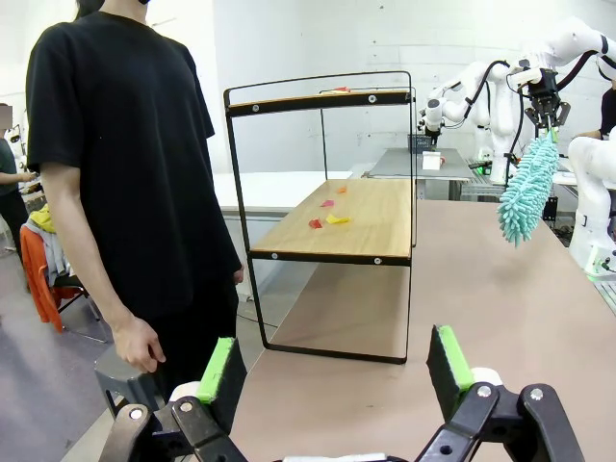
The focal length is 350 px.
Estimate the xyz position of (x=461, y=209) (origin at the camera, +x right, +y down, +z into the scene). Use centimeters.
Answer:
(46.5, -8.3, 100.1)

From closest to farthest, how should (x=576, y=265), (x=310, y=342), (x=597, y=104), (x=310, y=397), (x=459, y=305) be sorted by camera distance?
(x=310, y=397)
(x=310, y=342)
(x=459, y=305)
(x=576, y=265)
(x=597, y=104)

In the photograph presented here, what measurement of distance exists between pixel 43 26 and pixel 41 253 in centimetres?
278.4

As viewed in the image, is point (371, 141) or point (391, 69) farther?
point (371, 141)

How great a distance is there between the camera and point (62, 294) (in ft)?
5.945

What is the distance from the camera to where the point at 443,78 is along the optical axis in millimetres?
2979

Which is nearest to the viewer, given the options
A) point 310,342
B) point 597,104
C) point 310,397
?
point 310,397

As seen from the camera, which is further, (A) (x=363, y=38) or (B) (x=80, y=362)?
(A) (x=363, y=38)

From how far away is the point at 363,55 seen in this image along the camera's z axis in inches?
123.22

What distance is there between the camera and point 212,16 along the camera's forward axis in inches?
66.52

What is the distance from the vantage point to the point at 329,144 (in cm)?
357.5

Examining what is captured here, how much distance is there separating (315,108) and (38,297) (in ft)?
7.050

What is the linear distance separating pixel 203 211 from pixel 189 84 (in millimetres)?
275

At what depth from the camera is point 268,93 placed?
2.446 metres

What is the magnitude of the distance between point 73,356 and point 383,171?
6.912ft

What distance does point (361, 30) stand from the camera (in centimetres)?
302.9

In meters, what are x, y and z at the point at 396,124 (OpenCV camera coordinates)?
(0.866, -1.124, 3.313)

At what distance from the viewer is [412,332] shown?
0.498m

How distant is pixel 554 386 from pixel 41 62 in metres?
0.883

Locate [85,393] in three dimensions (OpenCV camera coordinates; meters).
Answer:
(-1.122, 0.782, 1.357)

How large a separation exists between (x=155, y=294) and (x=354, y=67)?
3.245 m

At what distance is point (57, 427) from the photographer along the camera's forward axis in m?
1.112

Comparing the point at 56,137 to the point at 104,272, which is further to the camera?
the point at 104,272
